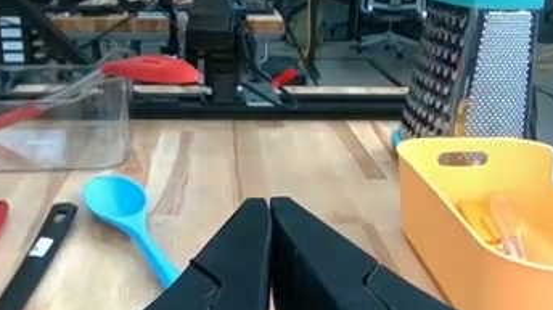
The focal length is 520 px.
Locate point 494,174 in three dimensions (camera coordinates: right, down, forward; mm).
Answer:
(195, 17, 492)

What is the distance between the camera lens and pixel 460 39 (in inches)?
20.71

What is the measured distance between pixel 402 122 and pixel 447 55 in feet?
0.393

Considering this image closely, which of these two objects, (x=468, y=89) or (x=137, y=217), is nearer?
(x=137, y=217)

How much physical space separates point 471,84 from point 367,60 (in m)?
4.092

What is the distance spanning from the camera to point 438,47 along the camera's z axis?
57.1cm

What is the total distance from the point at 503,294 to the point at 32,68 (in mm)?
608

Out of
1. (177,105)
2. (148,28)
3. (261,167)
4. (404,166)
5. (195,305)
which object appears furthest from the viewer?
(148,28)

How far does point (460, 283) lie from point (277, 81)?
49.9cm

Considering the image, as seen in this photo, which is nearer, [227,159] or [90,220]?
[90,220]

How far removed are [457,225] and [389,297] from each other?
313mm

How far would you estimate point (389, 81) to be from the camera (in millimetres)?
3804

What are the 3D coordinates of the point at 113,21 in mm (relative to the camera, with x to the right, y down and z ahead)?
(-508, -414, 1580)

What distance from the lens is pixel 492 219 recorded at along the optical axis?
0.481 m

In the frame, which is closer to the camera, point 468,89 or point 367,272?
point 367,272

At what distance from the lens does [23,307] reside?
349 millimetres

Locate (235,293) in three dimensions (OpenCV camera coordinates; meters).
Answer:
(-0.005, 0.018, 0.067)

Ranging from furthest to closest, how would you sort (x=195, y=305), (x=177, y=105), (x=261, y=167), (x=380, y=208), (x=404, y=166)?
(x=177, y=105)
(x=261, y=167)
(x=380, y=208)
(x=404, y=166)
(x=195, y=305)

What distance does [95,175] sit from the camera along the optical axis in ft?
1.826

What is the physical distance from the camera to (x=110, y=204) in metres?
0.471

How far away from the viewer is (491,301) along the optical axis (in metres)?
0.334

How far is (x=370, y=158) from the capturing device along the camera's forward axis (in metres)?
0.640

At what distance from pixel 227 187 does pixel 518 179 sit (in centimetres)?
27.5
